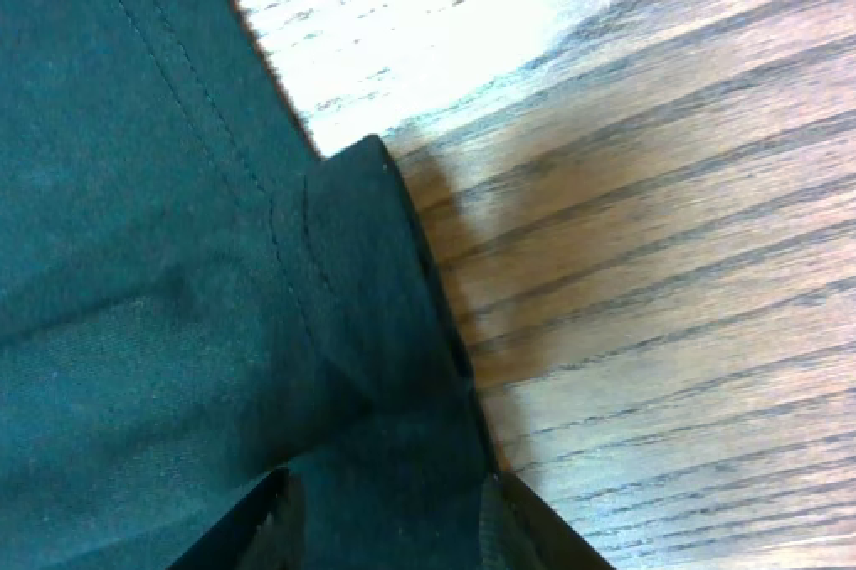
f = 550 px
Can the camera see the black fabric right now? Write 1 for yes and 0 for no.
1
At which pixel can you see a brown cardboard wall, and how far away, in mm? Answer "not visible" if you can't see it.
not visible
